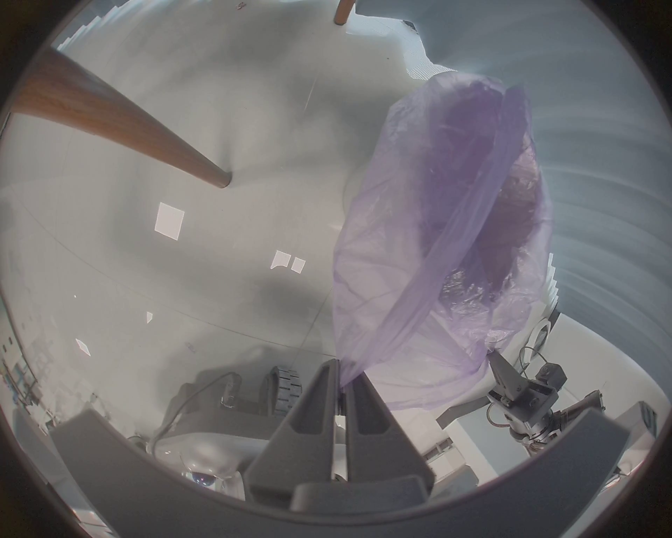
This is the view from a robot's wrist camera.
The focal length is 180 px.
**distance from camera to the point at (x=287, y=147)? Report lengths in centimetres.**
About 27.5 centimetres from the camera.

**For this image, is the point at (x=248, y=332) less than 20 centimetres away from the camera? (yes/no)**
No.

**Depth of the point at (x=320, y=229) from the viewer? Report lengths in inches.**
Roughly 13.2 inches from the viewpoint.

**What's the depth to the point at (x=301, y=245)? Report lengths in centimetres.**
Looks like 33.7 centimetres.

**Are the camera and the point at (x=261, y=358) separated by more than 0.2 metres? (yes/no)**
Yes.

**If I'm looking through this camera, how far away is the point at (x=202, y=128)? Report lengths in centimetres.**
Estimated at 22.2 centimetres.

